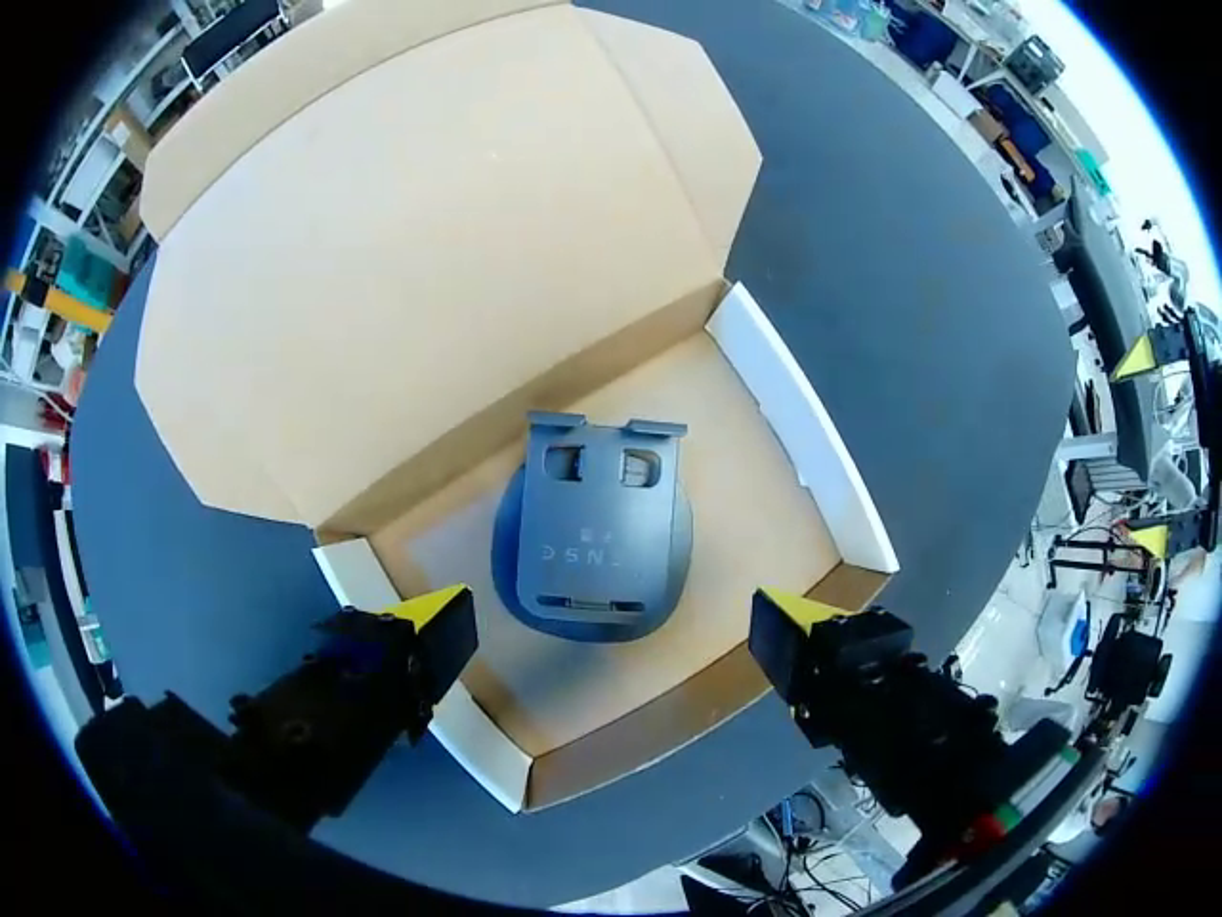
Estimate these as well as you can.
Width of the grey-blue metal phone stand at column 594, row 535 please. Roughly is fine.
3 inches
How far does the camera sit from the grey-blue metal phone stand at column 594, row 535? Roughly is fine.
6 inches
